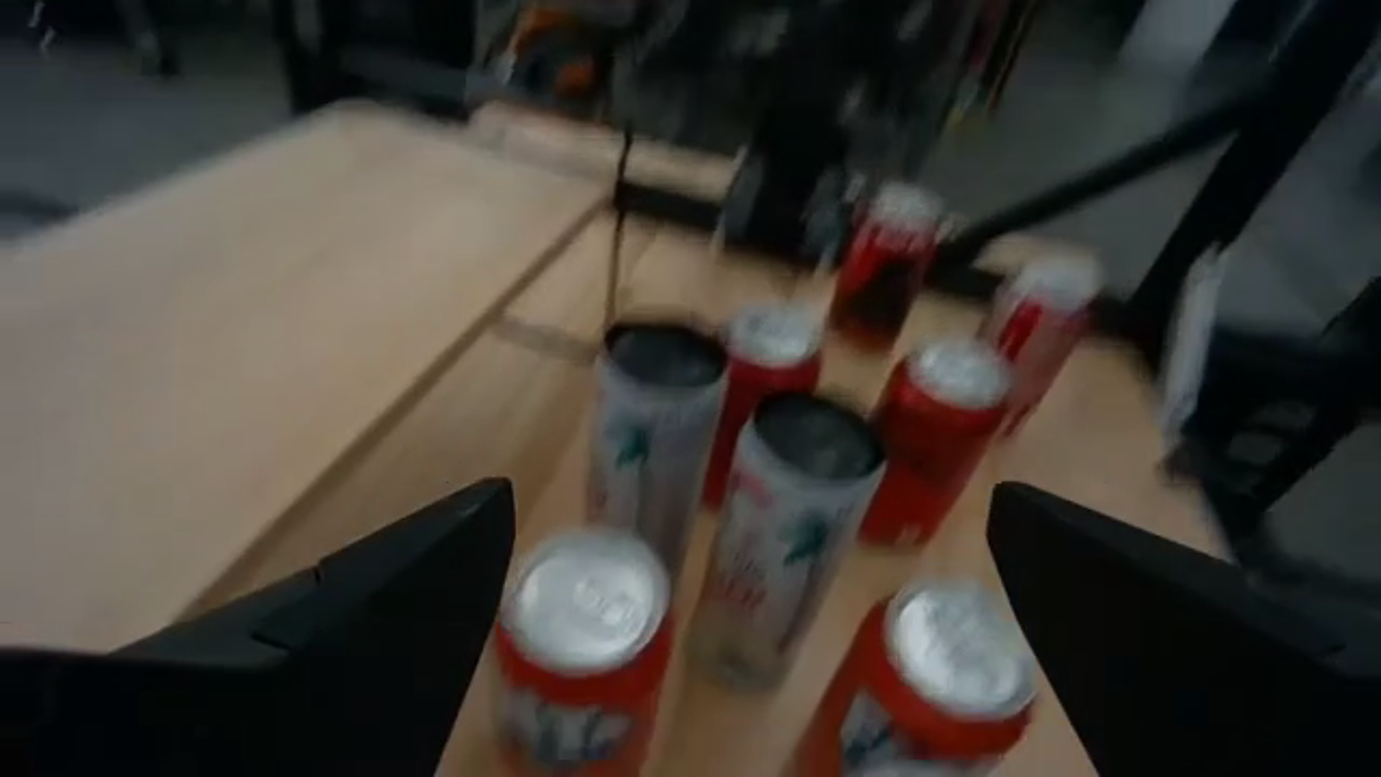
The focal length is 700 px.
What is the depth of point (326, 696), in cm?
6.1
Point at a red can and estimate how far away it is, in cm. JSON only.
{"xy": [941, 406], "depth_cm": 36.5}
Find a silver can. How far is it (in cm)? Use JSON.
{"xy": [663, 363], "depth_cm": 29.2}
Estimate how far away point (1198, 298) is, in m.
0.608
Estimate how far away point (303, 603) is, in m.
0.065
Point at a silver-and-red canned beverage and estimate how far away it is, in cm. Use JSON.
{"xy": [1032, 326], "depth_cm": 47.2}
